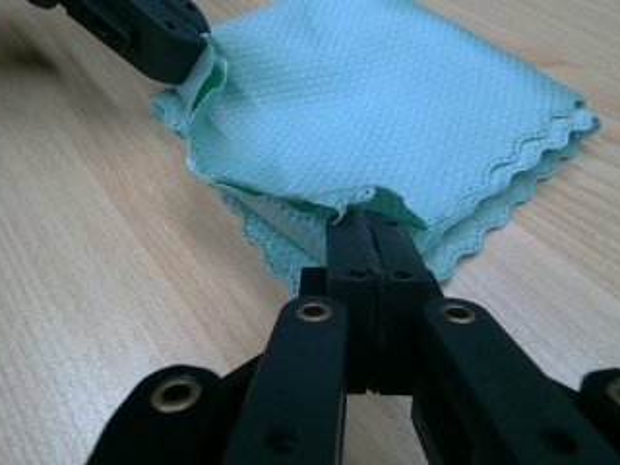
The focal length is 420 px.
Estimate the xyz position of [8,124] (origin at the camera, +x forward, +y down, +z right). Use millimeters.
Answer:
(168, -42, -117)

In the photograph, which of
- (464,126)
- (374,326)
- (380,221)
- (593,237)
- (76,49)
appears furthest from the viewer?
(76,49)

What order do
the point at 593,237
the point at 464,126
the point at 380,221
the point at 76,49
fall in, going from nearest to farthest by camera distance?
the point at 380,221, the point at 593,237, the point at 464,126, the point at 76,49

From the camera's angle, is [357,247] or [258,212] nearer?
[357,247]

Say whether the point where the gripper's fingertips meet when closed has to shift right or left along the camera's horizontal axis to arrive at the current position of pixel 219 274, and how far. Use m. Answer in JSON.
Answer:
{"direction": "left", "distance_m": 0.040}

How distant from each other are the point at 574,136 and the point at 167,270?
5.58 inches

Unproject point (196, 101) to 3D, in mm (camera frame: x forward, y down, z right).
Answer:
(142, -44, -38)

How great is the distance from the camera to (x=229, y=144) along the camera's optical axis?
0.142 meters

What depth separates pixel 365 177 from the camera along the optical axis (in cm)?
12.7

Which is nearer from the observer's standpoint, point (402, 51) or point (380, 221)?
point (380, 221)

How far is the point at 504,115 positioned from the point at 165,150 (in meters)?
0.122

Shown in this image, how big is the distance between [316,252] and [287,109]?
7.6 cm

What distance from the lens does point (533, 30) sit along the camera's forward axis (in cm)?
18.3

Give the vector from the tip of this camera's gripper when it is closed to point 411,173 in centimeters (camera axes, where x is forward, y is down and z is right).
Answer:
(1.6, -2.5, 1.8)

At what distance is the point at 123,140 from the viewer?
15.9 centimetres

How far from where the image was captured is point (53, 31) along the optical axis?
204 mm

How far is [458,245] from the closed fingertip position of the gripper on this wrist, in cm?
3.0

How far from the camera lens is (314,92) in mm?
161

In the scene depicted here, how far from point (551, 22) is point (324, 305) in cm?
19.1

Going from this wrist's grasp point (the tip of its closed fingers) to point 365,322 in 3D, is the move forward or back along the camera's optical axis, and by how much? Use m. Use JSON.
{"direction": "back", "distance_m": 0.037}

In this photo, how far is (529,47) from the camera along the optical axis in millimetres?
176

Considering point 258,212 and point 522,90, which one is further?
point 522,90

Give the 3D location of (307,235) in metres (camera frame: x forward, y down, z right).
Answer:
(0.100, 0.001, -0.001)

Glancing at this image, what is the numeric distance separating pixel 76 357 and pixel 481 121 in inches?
5.75

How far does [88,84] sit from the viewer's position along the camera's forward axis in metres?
0.179

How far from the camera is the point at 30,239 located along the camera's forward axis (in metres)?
0.136

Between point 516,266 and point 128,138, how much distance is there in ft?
0.460
